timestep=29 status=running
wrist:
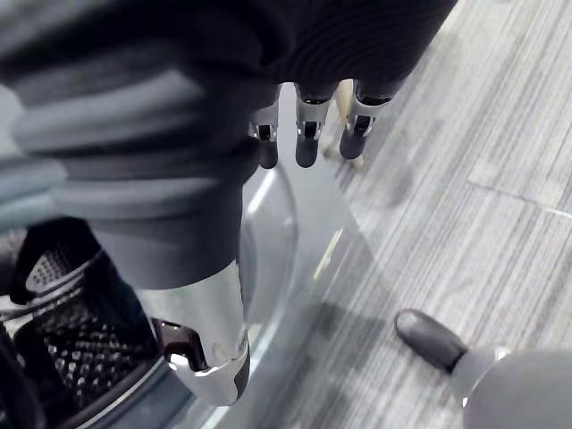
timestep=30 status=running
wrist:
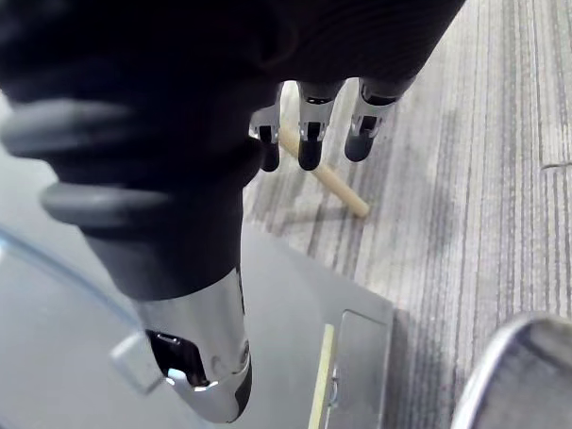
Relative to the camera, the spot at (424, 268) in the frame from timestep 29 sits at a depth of 0.528 metres.
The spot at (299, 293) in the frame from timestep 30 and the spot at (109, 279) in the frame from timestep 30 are 0.139 metres apart.
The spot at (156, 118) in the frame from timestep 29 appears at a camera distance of 0.042 metres.
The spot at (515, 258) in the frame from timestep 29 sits 0.476 metres from the camera.
